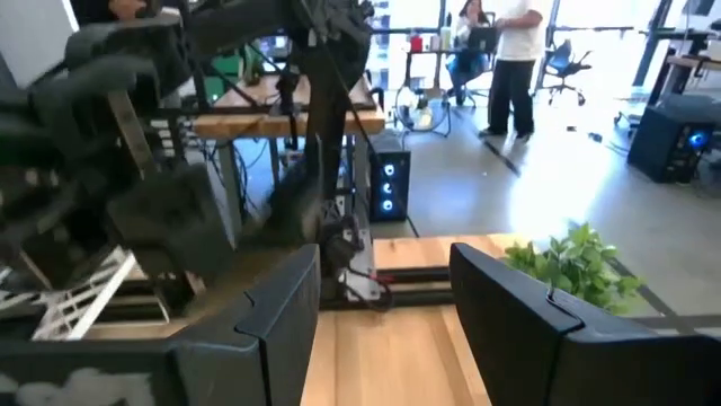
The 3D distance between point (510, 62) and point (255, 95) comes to 2.5 metres.
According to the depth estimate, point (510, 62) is 3.3 metres from the camera.
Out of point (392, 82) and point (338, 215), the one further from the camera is point (392, 82).
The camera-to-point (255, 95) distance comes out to 1.8 metres.
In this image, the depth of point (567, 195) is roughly 2.7 metres.
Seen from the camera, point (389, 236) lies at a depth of 2.2 metres.
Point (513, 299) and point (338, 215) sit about 0.5 metres from each other.
